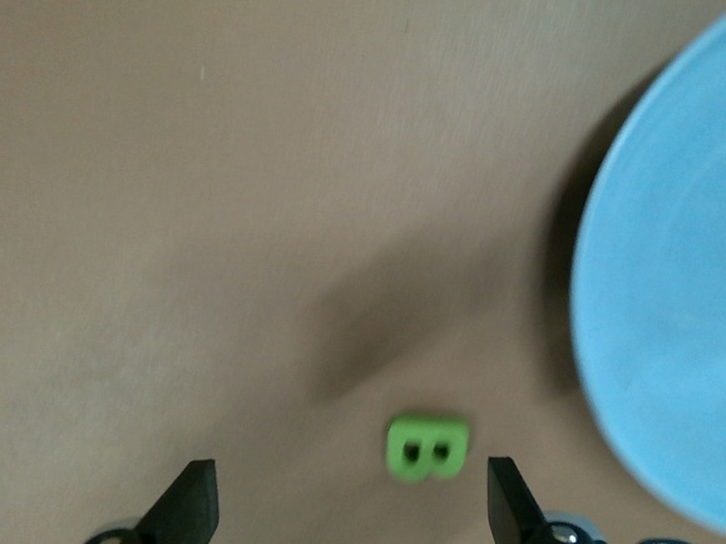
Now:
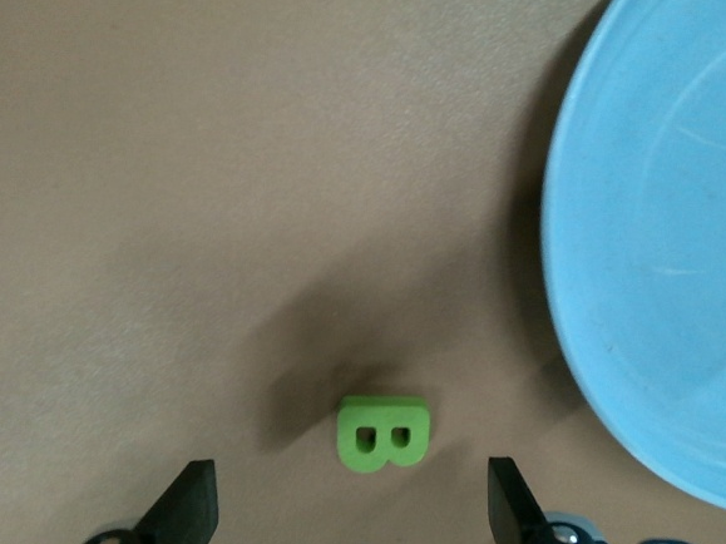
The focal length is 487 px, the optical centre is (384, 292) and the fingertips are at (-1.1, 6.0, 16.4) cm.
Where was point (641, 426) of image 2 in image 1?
[650, 456]
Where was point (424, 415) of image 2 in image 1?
[463, 432]
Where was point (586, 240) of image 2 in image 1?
[610, 289]
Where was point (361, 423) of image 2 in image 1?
[408, 438]
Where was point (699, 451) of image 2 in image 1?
[702, 479]
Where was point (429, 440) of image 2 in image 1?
[466, 454]
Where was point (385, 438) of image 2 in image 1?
[428, 451]
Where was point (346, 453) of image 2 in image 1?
[393, 465]
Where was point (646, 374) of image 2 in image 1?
[657, 410]
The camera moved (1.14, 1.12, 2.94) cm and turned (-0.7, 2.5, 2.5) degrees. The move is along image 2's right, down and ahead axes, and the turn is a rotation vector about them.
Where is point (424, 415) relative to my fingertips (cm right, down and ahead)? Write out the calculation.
Match in image 1: (463, 432)
Lens distortion: small
With the camera's turn undone = (463, 432) rotated by (0.7, -2.5, -2.5) degrees = (447, 422)
Parallax in x = 447 - 424 = 23 px
Pixels from centre = 447 - 384 = 63 px
Depth = (focal length * move right - pixels from centre * move ahead) / parallax = (487 * 1.14 - 63 * 2.94) / 23 = (555.18 - 185.22) / 23 = 369.96 / 23 = 16.1 cm
Right of the camera = (x - centre x) * depth / focal length = (424 - 384) * 16.1 / 487 = 1.3 cm
Down from the camera = (y - centre y) * depth / focal length = (415 - 292) * 16.1 / 487 = 4.1 cm
Offset = (right, down, depth) - fingertips = (1.3, 4.1, 16.1) - (-1.1, 6.0, 16.4) = (2.4, -1.9, -0.3) cm
Between the fingers? no
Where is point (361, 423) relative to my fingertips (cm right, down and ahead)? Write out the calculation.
Match in image 1: (408, 438)
Lens distortion: small
With the camera's turn undone = (408, 438) rotated by (0.7, -2.5, -2.5) degrees = (393, 431)
Parallax in x = 393 - 361 = 32 px
Pixels from centre = 393 - 384 = 9 px
Depth = (focal length * move right - pixels from centre * move ahead) / parallax = (487 * 1.14 - 9 * 2.94) / 32 = (555.18 - 26.46) / 32 = 528.72 / 32 = 16.5 cm
Right of the camera = (x - centre x) * depth / focal length = (361 - 384) * 16.5 / 487 = -0.8 cm
Down from the camera = (y - centre y) * depth / focal length = (423 - 292) * 16.5 / 487 = 4.4 cm
Offset = (right, down, depth) - fingertips = (-0.8, 4.4, 16.5) - (-1.1, 6.0, 16.4) = (0.3, -1.6, 0.1) cm
Between the fingers? maybe
